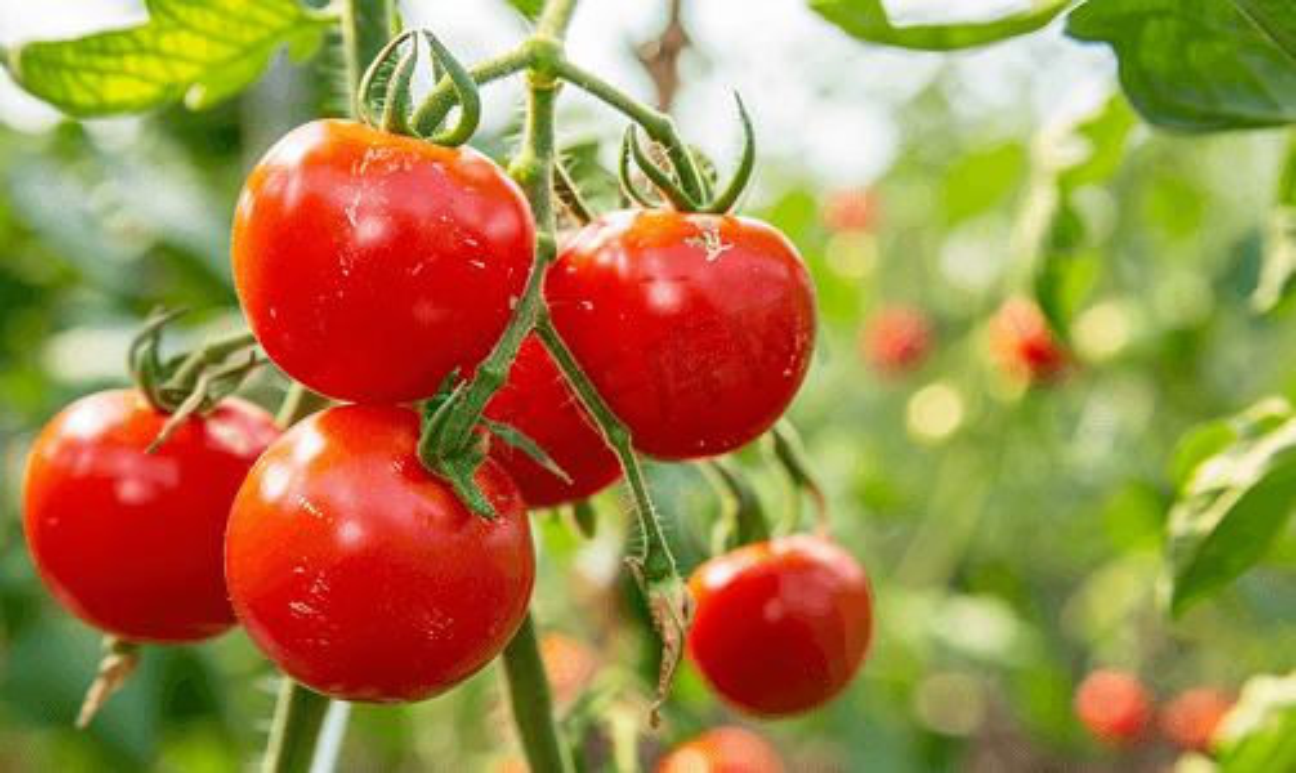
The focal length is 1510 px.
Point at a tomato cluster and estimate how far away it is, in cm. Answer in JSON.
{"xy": [359, 470], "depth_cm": 27.6}
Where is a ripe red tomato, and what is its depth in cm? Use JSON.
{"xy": [374, 560], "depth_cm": 27.3}
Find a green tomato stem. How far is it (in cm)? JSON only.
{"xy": [650, 526], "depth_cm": 28.8}
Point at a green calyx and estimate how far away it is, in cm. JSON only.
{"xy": [186, 372], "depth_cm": 35.1}
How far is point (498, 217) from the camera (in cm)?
27.8
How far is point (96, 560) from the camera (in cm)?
33.6
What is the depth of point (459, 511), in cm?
27.9
